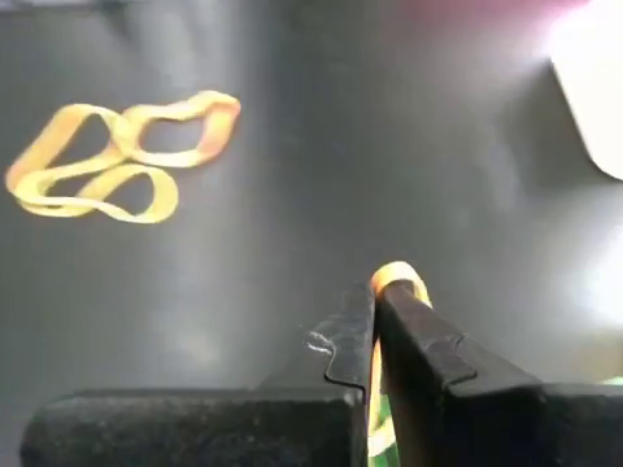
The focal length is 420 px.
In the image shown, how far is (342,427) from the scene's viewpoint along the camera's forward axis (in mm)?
34

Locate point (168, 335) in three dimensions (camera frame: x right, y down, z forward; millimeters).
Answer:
(-75, 54, 228)

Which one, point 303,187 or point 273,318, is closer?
point 273,318

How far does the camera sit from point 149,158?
0.853ft

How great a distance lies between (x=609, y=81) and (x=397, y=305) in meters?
0.352

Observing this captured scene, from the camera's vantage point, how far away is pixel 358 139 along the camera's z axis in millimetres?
281

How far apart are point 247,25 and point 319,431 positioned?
1.043 ft

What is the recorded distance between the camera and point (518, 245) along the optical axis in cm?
26.7

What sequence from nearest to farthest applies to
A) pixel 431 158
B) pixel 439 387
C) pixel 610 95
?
pixel 439 387, pixel 431 158, pixel 610 95

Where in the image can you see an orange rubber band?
(392, 278)

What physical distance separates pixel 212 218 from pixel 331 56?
0.148 metres

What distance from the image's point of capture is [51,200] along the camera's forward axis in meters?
0.245

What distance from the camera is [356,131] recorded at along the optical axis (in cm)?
28.3

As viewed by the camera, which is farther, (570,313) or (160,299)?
(570,313)

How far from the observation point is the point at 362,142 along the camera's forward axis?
0.280 meters

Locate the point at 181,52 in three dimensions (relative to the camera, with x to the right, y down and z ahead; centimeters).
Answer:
(-8.7, -12.2, 28.8)

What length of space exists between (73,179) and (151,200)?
4.5 centimetres

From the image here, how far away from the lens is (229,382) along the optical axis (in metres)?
0.223
